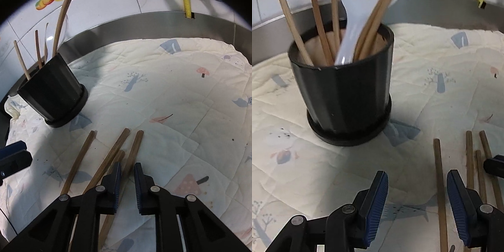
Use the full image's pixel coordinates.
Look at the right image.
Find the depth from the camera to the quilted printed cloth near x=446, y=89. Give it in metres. Roughly 0.261 metres.
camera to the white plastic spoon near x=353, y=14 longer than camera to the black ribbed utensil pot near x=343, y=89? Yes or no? Yes.
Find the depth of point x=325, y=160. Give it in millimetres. Roughly 199 millimetres.
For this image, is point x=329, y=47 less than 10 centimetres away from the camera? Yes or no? No.
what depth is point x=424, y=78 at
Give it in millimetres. Roughly 275 millimetres.
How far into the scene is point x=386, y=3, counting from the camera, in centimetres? Roughly 15.6 centimetres.
